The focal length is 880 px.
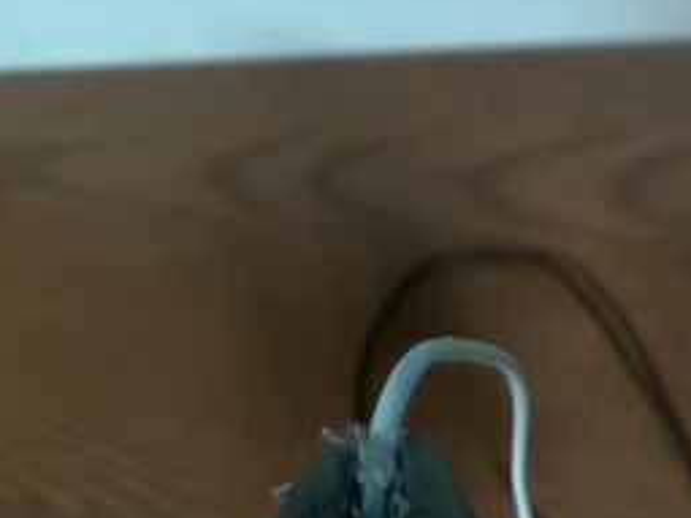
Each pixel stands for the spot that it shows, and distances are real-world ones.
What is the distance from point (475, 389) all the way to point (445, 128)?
18.0cm

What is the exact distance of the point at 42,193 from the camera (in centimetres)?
72.2

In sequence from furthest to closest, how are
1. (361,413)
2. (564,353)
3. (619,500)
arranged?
(361,413), (564,353), (619,500)

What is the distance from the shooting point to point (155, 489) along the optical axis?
1.828 feet

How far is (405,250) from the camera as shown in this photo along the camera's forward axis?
21.84 inches

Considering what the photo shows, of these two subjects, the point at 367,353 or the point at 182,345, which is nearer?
the point at 367,353

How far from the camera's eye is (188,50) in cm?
69.8

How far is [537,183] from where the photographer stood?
53.6 cm

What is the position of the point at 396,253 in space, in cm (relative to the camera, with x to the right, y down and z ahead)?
(3.3, -0.4, 55.7)

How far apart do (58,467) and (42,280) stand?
153 mm

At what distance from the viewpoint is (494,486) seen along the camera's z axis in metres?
0.471

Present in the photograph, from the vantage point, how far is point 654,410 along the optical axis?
0.453 meters

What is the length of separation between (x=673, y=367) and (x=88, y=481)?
0.369 m

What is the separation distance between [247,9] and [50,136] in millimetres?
232

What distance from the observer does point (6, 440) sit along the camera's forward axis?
0.623 m

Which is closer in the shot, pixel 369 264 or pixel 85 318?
pixel 369 264

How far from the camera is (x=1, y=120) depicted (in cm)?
78.7

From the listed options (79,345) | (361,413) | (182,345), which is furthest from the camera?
(79,345)

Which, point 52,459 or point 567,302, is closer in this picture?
point 567,302

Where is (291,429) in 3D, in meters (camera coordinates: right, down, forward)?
(-0.032, 0.102, 0.535)

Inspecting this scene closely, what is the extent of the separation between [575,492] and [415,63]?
0.311 metres

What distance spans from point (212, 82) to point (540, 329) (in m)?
0.342

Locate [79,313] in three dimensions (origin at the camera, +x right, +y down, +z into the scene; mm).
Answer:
(-193, 39, 647)
